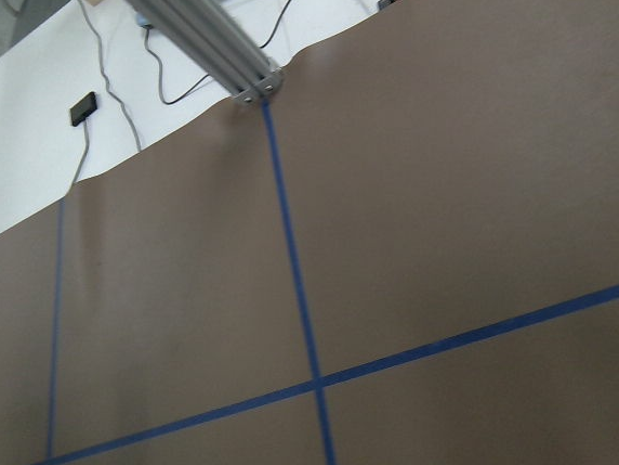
Q: Find the distance between the spot at (360, 236) and the camera. (in mm) Number only.
A: 528
Q: The spot at (553, 450) — depth? (in mm) Number only.
A: 389
Q: In this photo, does the spot at (196, 130) lie less than 1400 mm from the point the shot was taken from?
A: Yes.
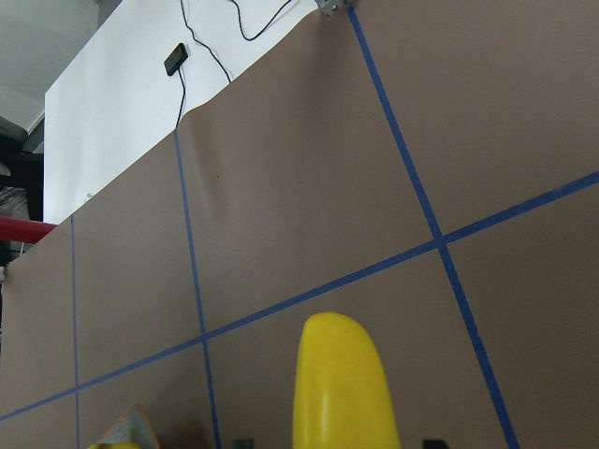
Q: Find the distance between the spot at (124, 206) and the camera. (in mm) Number only.
A: 896
Q: The spot at (264, 184) — depth? (in mm) Number only.
A: 657
Q: In this photo, does the spot at (127, 45) lie less than 2700 mm from the point the shot was taken from?
A: Yes.
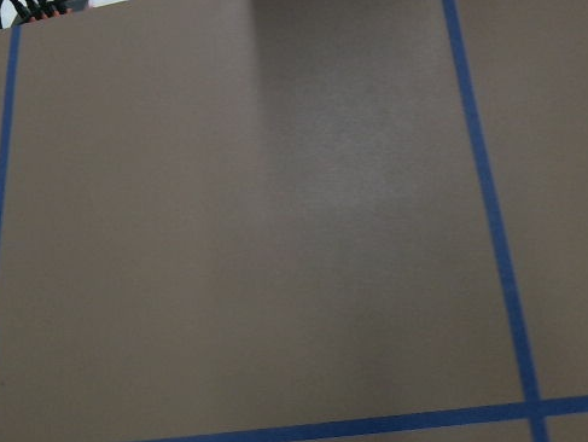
Q: Find the distance between the spot at (344, 199) and the camera. (in mm) Number only.
A: 416
Q: The spot at (349, 222) — depth? (in mm) Number only.
A: 410
Q: In this photo, does the spot at (531, 291) lie less than 500 mm from the point the shot was taken from?
A: Yes.
